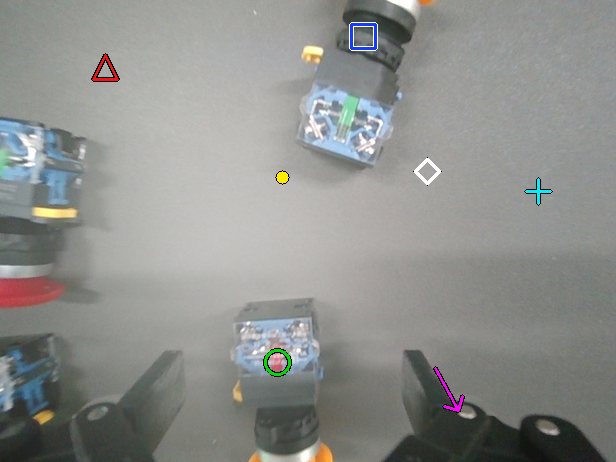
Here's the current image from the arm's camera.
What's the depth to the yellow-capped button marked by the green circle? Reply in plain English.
Seen from the camera, the yellow-capped button marked by the green circle lies at a depth of 155 mm.
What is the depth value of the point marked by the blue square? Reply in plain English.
Relative to the camera, the point marked by the blue square sits at a depth of 140 mm.
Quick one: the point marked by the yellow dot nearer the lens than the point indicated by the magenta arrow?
No
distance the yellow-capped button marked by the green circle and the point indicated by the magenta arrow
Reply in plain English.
The segment joining the yellow-capped button marked by the green circle and the point indicated by the magenta arrow has a length of 76 mm.
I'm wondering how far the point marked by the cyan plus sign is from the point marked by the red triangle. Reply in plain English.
The straight-line distance between the point marked by the red triangle and the point marked by the cyan plus sign is 207 mm.
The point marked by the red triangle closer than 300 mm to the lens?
Yes
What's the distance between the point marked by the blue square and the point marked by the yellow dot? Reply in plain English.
Taking depth into account, the point marked by the blue square and the point marked by the yellow dot are 68 mm apart.
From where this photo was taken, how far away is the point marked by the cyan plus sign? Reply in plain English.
From the lens, the point marked by the cyan plus sign is about 171 mm away.
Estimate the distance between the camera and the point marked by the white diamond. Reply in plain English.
The point marked by the white diamond appears at a camera distance of 171 mm.
